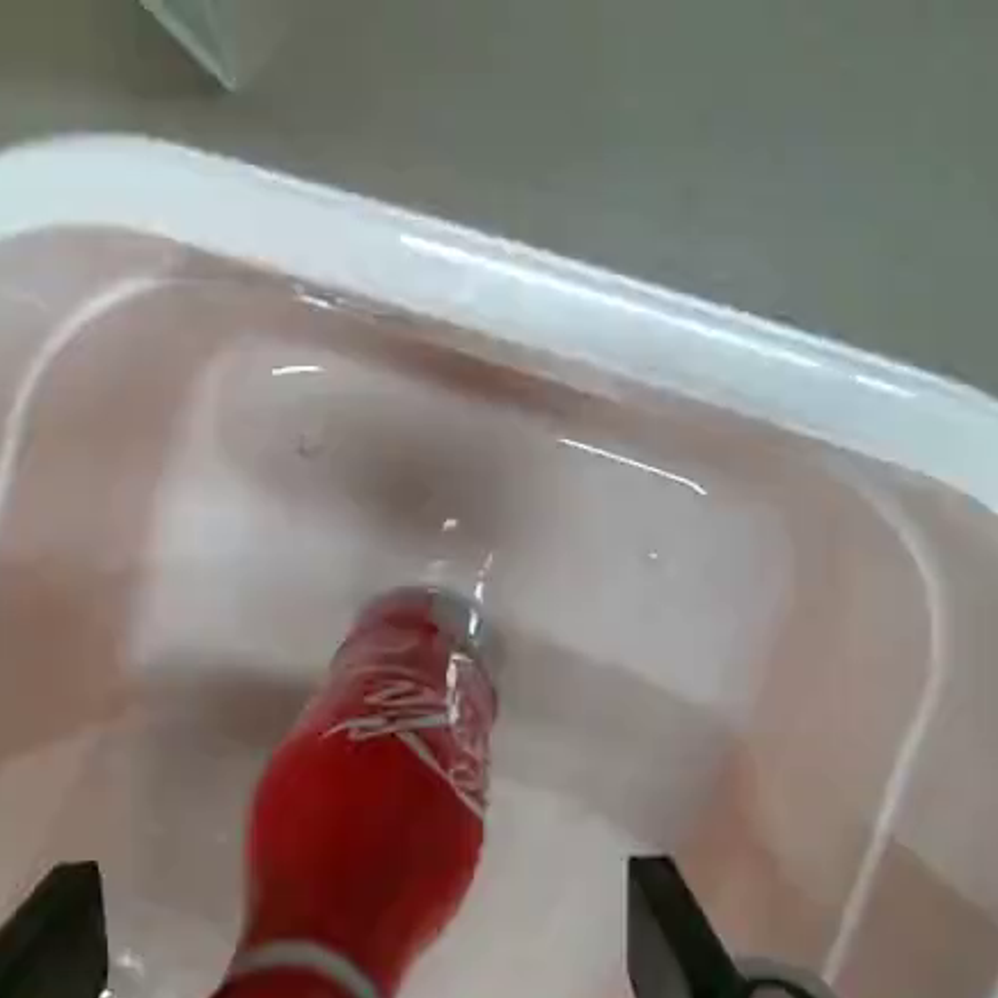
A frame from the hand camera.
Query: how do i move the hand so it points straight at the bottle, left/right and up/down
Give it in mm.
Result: 2 millimeters to the left / 0 millimeters up
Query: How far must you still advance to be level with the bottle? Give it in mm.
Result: 11 millimeters
